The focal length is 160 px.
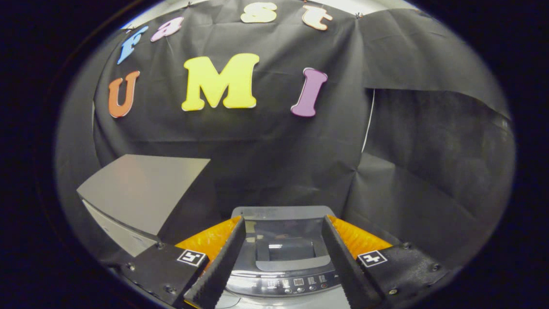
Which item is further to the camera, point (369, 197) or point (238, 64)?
point (369, 197)

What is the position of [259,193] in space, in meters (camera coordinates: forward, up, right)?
(0.679, -0.199, -0.067)

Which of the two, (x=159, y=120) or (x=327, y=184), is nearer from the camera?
(x=159, y=120)

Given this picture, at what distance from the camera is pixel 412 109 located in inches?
17.27

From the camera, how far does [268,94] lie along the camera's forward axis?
0.53 m

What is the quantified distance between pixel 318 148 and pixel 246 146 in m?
0.30

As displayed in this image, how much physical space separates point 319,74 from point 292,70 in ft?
0.36

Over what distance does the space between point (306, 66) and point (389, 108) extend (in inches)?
17.22

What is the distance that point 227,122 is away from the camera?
548 millimetres

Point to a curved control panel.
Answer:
[295,284]

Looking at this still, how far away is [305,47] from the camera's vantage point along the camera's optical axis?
0.46 meters

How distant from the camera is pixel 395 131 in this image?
541mm

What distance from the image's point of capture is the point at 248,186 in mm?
661

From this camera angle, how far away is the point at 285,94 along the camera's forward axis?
538 millimetres

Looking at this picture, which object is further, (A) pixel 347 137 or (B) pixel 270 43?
(A) pixel 347 137

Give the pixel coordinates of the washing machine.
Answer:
[283, 254]

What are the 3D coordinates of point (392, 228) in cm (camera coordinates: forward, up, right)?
(48.9, -40.4, 55.0)

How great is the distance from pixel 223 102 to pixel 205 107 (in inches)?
2.84

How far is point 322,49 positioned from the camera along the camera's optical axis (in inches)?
18.64
